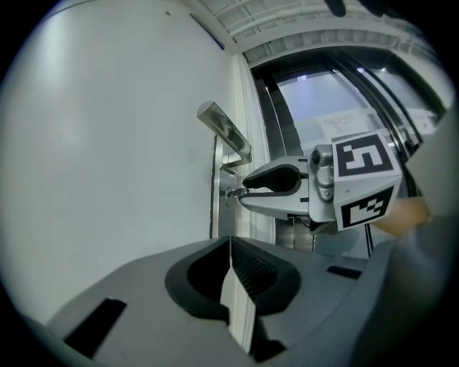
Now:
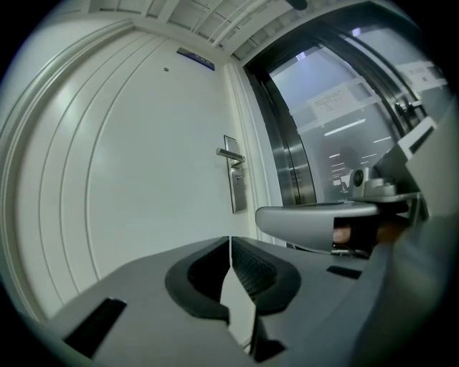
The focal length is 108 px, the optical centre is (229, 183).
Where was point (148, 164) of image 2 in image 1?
out of view
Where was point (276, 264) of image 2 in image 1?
on the gripper
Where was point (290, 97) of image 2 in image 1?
[297, 109]
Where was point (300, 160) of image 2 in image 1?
hidden
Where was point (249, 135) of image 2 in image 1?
[254, 129]
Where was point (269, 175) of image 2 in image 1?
hidden
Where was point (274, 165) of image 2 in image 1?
hidden
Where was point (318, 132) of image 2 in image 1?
hidden
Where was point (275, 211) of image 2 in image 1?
moved
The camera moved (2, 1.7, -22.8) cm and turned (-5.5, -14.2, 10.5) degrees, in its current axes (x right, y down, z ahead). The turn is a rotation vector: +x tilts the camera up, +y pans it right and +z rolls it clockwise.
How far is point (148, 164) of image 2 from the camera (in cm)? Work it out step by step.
In image 1: out of view, so can't triangulate
Depth by eye ≈ 23.5 cm
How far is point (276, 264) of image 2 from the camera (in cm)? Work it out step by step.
In image 1: it moves with the camera, so can't triangulate
Depth by eye ≈ 5.5 cm
